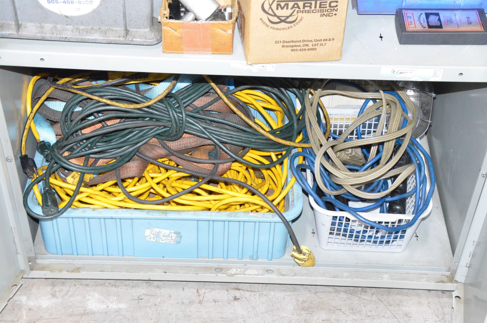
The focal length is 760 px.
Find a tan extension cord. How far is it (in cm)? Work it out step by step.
Location: (374, 140)
Opposite edges: (315, 176), (413, 105)
Apparent span = √((413 − 315)² + (176 − 105)²) = 121 px
True span ≈ 26.1 cm
Distance = focal length × true span ÷ apparent span = 760 × 26.1 ÷ 121 = 163.9 cm
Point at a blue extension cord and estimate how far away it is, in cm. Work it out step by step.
Location: (372, 188)
Opposite edges: (292, 170), (430, 198)
Apparent span = √((430 − 292)² + (198 − 170)²) = 141 px
True span ≈ 31.0 cm
Distance = focal length × true span ÷ apparent span = 760 × 31.0 ÷ 141 = 167.1 cm
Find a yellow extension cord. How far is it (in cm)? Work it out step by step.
Location: (182, 181)
Opposite edges: (40, 173), (293, 177)
Apparent span = √((293 − 40)² + (177 − 173)²) = 253 px
True span ≈ 55.8 cm
Distance = focal length × true span ÷ apparent span = 760 × 55.8 ÷ 253 = 167.6 cm
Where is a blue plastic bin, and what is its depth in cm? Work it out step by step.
Location: (168, 231)
Opposite edges: (42, 231), (287, 233)
Apparent span = √((287 − 42)² + (233 − 231)²) = 245 px
True span ≈ 53.0 cm
Distance = focal length × true span ÷ apparent span = 760 × 53.0 ÷ 245 = 164.4 cm
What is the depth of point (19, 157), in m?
1.570
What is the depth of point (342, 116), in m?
1.830
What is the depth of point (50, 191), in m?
1.584
